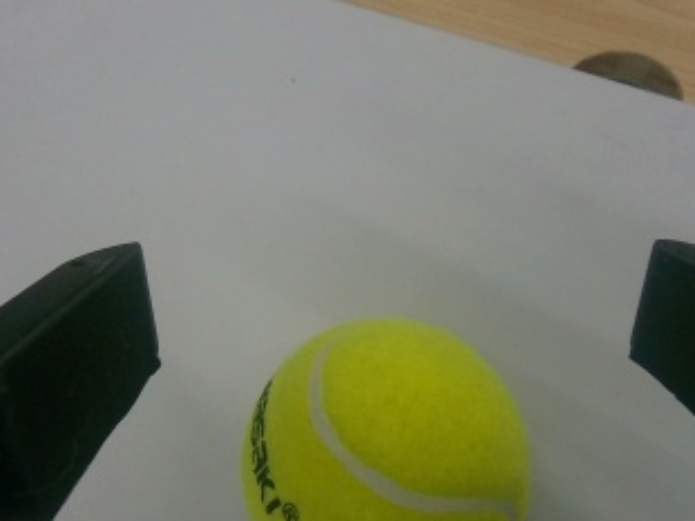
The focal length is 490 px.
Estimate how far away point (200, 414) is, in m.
0.16
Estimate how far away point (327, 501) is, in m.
0.09
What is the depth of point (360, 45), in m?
0.22
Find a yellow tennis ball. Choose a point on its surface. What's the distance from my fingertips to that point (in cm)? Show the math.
Where the fingertips would meet: pixel (397, 296), depth ≈ 11.2 cm
Yellow tennis ball: pixel (385, 439), depth ≈ 8.8 cm
Forward = object depth - fingertip depth = 8.8 - 11.2 = -2.4 cm
Right of the fingertips ≈ -0.4 cm
Down from the fingertips ≈ 2.5 cm
Total distance = sqrt(forward^2 + right^2 + down^2) = sqrt((-2.4)^2 + (-0.4)^2 + 2.5^2) = 3.5 cm
